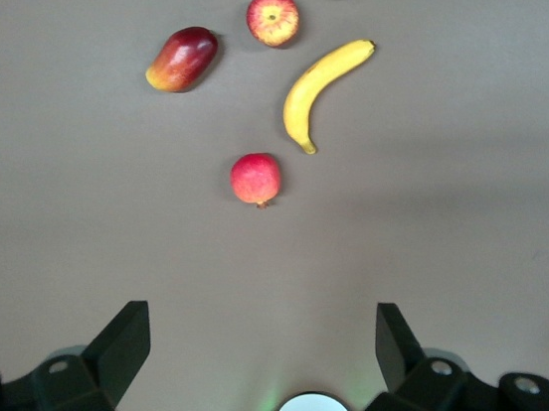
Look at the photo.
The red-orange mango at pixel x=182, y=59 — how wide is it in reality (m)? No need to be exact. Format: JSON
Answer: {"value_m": 0.06}
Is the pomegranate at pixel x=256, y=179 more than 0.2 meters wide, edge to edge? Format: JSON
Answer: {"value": false}
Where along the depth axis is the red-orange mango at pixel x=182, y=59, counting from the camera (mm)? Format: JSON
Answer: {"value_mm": 555}
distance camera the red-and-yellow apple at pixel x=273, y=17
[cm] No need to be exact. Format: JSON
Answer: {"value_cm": 53}
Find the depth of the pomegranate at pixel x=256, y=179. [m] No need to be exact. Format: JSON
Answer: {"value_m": 0.57}
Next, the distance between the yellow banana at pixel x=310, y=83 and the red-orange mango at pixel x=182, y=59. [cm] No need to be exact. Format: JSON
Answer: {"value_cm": 19}
